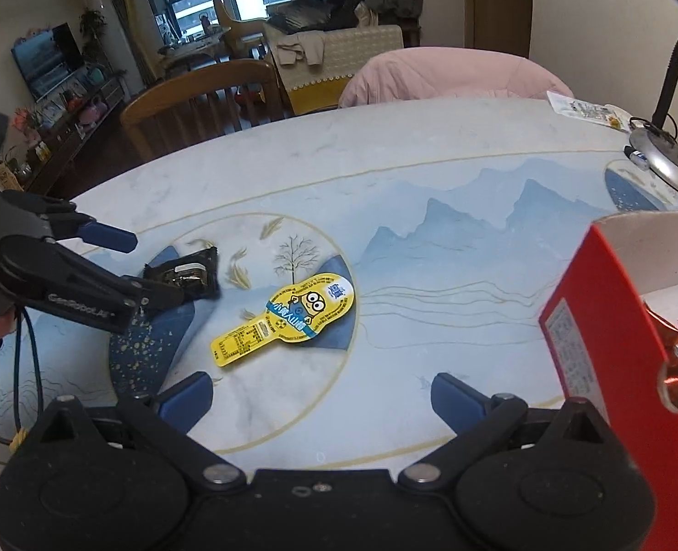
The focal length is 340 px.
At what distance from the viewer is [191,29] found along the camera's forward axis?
3.196 metres

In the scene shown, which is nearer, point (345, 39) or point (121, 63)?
point (345, 39)

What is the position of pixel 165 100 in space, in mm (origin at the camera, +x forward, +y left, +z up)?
(748, 459, 482)

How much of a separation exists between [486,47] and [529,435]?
233.8 centimetres

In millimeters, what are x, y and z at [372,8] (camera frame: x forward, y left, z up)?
(1440, -201, 1466)

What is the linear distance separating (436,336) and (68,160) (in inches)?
130.65

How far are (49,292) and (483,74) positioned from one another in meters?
0.745

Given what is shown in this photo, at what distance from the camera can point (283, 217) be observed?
350 millimetres

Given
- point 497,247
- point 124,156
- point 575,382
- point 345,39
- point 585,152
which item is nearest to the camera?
point 575,382

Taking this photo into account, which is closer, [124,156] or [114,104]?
[124,156]

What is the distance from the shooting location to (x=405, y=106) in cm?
48.4

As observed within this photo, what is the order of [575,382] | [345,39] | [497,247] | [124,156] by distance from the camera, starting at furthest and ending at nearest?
[124,156]
[345,39]
[497,247]
[575,382]

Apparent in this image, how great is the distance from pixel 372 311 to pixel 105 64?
4725mm

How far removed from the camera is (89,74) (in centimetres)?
270.2

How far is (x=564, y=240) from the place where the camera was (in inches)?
11.48

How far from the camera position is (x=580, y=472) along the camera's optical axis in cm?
4.6

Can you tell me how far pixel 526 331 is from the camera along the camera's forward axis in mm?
241

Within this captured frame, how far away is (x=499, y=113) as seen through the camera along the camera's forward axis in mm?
456

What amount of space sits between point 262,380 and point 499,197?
0.299m

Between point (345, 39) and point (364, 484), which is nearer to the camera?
point (364, 484)

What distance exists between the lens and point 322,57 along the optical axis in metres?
1.526

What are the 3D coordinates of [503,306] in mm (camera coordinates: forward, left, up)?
(258, -136, -23)

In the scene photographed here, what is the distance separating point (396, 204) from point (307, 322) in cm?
16.1
